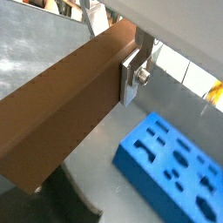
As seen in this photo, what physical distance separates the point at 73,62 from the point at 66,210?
18.0cm

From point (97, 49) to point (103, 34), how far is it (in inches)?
0.78

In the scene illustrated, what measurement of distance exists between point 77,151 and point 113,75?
0.219m

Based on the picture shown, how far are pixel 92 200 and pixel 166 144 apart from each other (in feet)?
0.745

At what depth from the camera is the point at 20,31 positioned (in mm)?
355

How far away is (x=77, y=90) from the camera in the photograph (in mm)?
99

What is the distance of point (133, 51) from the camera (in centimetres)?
12.9

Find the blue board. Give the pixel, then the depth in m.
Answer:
(174,165), 0.315 m

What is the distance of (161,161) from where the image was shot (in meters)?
0.307

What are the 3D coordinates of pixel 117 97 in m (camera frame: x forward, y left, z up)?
(0.142, -0.009, 0.011)

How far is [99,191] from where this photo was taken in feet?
0.863

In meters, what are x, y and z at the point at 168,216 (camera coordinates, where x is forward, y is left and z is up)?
(0.259, -0.115, -0.152)

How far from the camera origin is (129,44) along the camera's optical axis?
12.4 cm

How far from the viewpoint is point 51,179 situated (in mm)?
232

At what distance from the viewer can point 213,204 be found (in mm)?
278

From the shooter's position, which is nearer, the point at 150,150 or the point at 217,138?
the point at 150,150

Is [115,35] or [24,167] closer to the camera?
[24,167]

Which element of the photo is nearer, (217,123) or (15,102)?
(15,102)
